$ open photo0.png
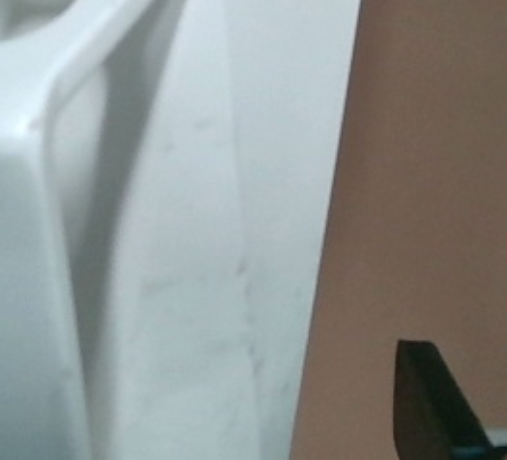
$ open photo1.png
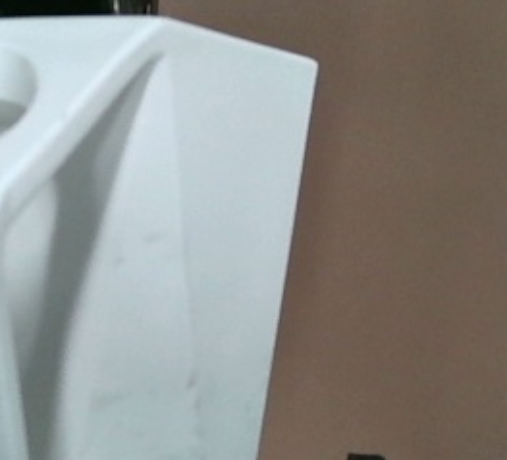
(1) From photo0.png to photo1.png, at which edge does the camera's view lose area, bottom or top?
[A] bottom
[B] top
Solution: A
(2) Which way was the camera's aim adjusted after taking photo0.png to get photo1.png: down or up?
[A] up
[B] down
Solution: A
